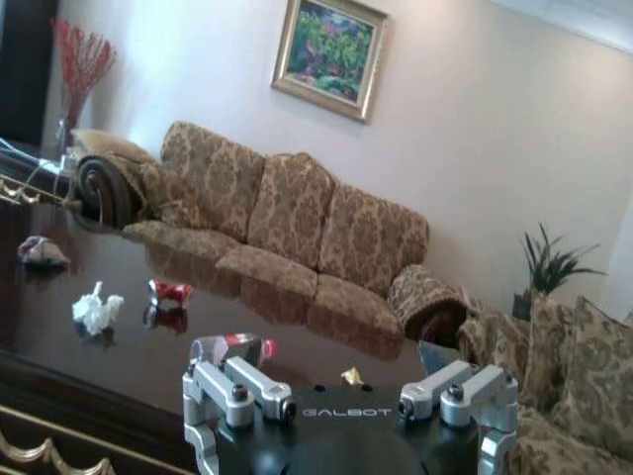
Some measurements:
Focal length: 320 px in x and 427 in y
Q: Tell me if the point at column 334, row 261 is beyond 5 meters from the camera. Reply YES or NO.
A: NO
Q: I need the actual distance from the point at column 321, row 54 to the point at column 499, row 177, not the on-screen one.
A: roughly 1.63 meters
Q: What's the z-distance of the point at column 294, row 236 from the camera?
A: roughly 2.33 meters
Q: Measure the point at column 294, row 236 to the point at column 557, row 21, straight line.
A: roughly 2.41 meters
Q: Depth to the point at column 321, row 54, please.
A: roughly 2.57 meters
